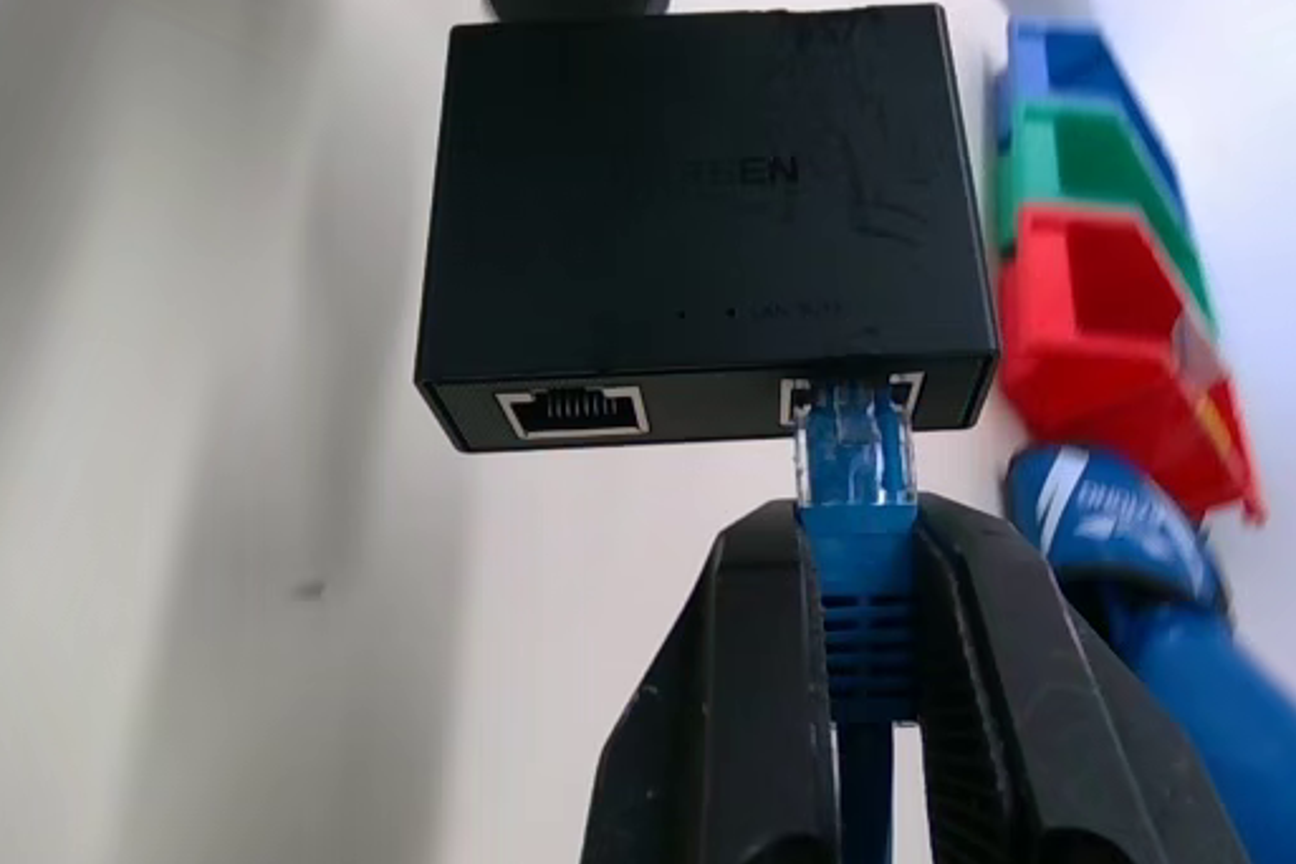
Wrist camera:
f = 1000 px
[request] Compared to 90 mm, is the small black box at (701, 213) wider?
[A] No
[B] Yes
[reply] [A]
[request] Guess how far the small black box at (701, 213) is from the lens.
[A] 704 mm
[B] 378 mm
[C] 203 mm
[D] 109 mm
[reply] [D]
